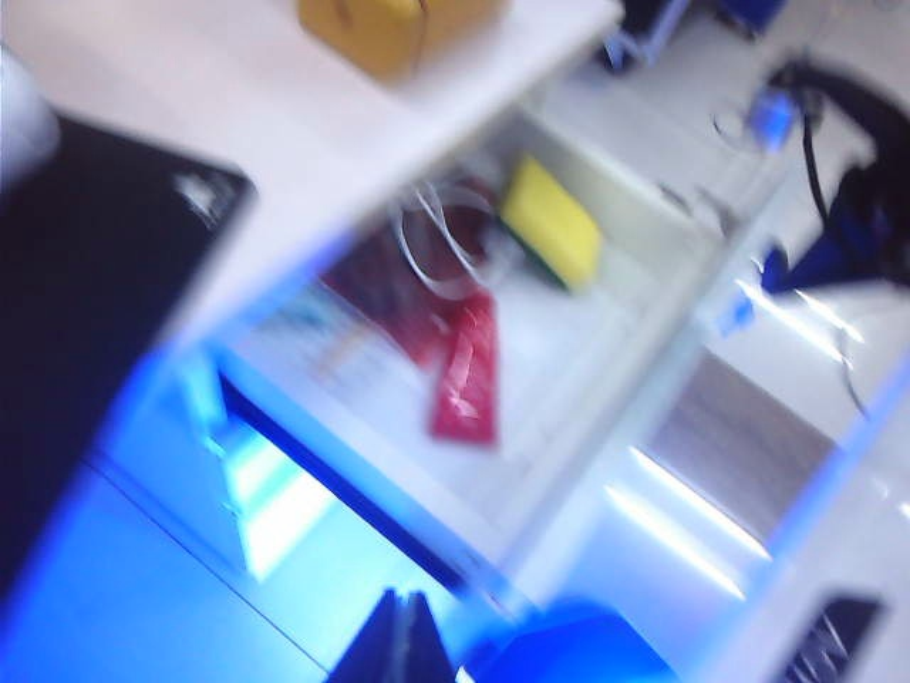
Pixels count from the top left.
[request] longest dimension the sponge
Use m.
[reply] Maybe 0.11 m.
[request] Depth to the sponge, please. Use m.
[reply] Roughly 0.54 m.
